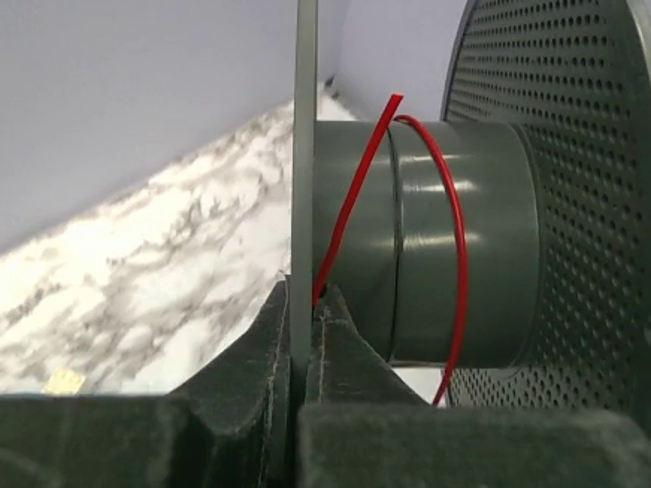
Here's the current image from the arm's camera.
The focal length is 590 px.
(1) How do the point at x=330, y=17 and the point at x=188, y=291 compare, which is closer to the camera?
Solution: The point at x=188, y=291
(2) So how far is the point at x=117, y=287 from the point at x=593, y=167?
Solution: 689 mm
(3) Tell me the distance from the camera to the point at x=117, y=287.
Solution: 735 mm
